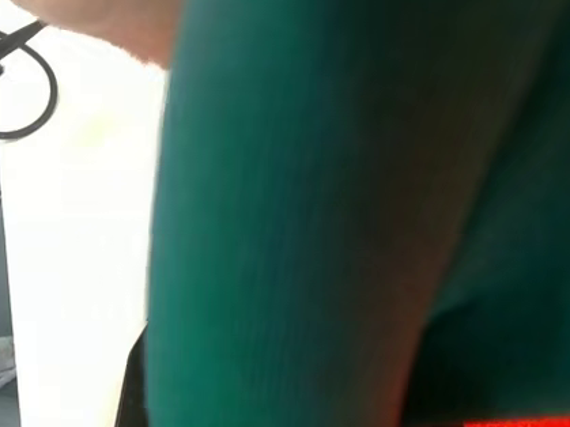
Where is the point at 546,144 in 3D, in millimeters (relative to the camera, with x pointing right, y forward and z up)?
(29, 62, 8)

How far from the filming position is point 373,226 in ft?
0.184

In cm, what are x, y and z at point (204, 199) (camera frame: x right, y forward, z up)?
(-0.8, 5.5, 0.1)

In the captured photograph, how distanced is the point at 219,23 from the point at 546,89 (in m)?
0.035

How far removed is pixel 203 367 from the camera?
57 mm

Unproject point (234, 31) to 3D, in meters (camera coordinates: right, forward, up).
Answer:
(-0.005, 0.052, 0.018)

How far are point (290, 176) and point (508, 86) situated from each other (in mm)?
24

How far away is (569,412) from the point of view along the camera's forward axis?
7.1cm

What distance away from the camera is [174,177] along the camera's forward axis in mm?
56

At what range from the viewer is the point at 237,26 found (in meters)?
0.052

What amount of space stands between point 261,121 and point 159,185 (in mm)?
15

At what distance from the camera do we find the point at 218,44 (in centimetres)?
5.3

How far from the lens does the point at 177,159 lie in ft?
0.183

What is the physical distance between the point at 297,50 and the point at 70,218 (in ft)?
0.909

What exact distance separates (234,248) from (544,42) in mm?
38

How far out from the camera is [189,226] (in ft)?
0.182

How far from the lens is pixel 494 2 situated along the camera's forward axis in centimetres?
5.4

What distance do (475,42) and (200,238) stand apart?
0.033 meters
